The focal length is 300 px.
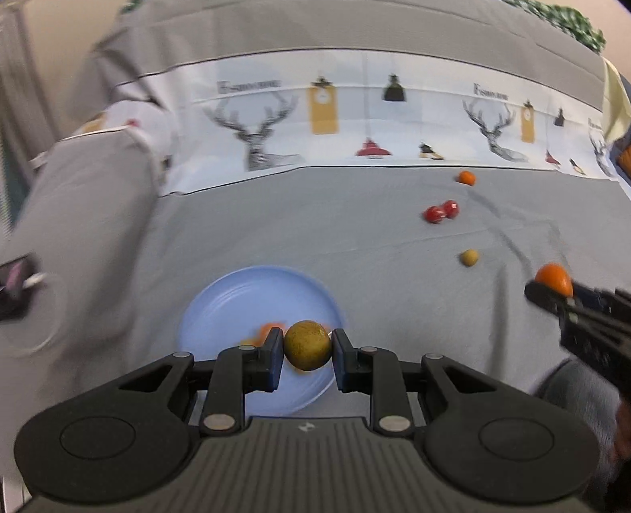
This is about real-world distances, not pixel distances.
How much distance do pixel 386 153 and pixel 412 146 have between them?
2.93 inches

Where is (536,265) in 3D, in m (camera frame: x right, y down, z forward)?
(0.388, 0.013, 0.421)

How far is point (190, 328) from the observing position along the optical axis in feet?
1.108

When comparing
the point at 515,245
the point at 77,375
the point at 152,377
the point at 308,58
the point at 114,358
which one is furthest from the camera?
the point at 308,58

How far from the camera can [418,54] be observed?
547 millimetres

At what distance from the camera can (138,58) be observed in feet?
1.459

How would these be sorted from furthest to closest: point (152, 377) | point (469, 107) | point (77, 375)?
point (469, 107) → point (77, 375) → point (152, 377)

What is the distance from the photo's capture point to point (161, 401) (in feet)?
0.204

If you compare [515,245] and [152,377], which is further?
[515,245]

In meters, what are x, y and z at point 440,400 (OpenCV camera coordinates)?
(0.035, 0.039, 0.070)

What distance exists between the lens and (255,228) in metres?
0.478

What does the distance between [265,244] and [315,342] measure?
0.343 m

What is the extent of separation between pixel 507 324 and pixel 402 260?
19.0 cm

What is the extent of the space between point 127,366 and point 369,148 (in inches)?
24.24

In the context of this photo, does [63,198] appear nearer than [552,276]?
No

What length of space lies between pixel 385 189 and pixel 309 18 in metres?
0.402

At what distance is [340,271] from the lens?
42.4 cm

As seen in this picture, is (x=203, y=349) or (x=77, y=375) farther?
(x=203, y=349)

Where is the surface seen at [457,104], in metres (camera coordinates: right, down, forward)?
(0.359, -0.382, 0.621)

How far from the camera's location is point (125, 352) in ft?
1.023

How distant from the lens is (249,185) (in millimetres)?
552

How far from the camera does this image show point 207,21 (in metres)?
0.447

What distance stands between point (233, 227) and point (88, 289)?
0.265 m
